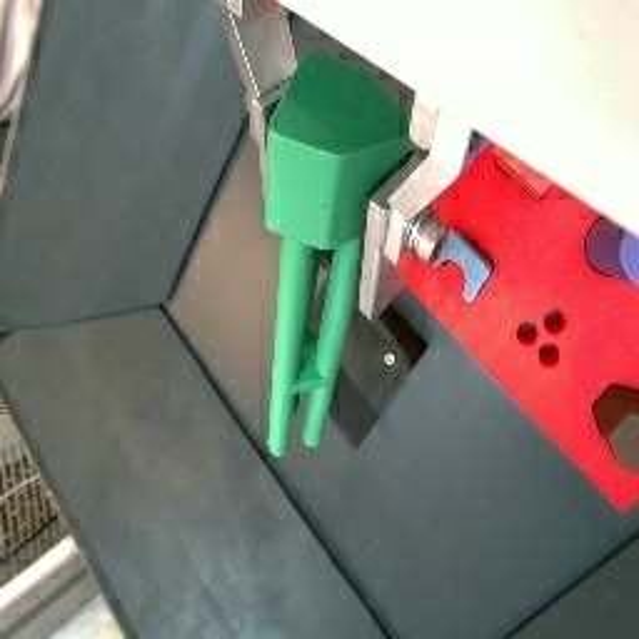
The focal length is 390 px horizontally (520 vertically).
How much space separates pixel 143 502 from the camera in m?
0.471

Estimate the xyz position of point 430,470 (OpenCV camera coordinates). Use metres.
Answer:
(0.125, 0.120, 0.410)

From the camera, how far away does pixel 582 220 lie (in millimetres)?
287

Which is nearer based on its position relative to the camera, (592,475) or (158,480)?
(592,475)

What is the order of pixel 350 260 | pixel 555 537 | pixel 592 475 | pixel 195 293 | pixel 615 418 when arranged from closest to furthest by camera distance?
1. pixel 350 260
2. pixel 615 418
3. pixel 592 475
4. pixel 555 537
5. pixel 195 293

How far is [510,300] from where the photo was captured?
31.5 centimetres

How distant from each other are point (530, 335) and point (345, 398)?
0.185m

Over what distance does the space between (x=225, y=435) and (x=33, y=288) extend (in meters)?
0.295

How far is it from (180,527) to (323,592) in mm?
179

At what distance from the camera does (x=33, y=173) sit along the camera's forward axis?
44.9cm

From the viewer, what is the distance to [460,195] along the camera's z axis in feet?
1.061

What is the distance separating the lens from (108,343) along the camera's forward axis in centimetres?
53.3

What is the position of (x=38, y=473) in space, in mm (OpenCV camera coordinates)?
(-340, 143, 480)

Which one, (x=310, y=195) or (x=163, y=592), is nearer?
(x=310, y=195)

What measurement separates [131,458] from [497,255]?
44.9 centimetres

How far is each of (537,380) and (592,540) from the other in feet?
0.459

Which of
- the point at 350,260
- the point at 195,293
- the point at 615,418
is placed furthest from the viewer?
the point at 195,293

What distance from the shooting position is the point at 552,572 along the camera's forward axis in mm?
368

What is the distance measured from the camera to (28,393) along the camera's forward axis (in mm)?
504

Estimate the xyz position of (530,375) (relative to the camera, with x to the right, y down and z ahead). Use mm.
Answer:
(177, 34, 314)

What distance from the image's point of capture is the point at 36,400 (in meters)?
0.501

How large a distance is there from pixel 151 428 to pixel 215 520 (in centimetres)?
12.3

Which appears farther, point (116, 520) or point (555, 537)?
point (116, 520)
